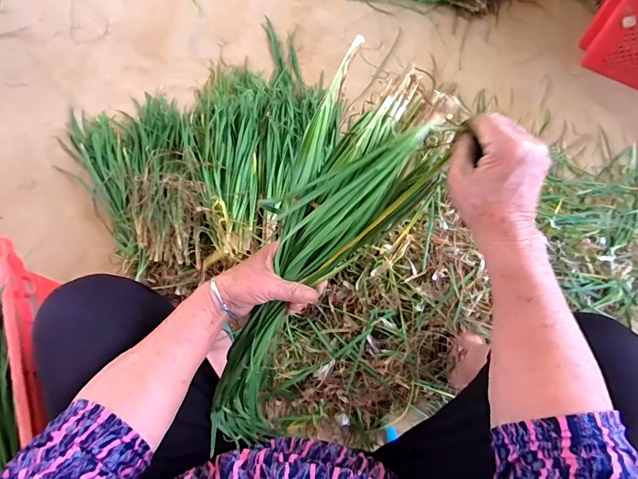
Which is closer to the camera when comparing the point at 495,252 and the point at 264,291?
the point at 495,252

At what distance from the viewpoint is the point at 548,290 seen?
30.2 cm

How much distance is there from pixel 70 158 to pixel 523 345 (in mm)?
1210

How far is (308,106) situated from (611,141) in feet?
2.786

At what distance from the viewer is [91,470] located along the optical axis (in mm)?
308

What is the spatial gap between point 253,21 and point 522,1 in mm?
908

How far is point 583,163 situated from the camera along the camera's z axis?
0.990 metres

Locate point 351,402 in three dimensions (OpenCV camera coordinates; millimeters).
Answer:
(68, 343, 762)

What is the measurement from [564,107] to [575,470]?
3.596ft

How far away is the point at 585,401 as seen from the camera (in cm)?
28.7

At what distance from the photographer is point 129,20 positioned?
1.229 metres

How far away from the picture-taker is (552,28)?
3.800ft

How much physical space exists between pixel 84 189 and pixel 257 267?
851mm

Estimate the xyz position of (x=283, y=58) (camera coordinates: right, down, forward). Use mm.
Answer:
(-111, -566, 1132)

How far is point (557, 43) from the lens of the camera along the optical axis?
3.723 ft

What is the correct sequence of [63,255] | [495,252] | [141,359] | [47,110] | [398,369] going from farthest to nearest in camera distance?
[47,110] → [63,255] → [398,369] → [141,359] → [495,252]

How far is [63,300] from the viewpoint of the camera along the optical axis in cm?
42.7

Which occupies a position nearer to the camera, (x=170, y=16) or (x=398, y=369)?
(x=398, y=369)

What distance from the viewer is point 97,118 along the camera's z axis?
1.081 m

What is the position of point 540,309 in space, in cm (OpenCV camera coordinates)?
(18.3, 5.8, 29.9)

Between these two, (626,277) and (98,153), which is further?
(98,153)

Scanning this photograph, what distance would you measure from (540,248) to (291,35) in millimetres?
1109

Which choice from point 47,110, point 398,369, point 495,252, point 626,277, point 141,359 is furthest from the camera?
point 47,110
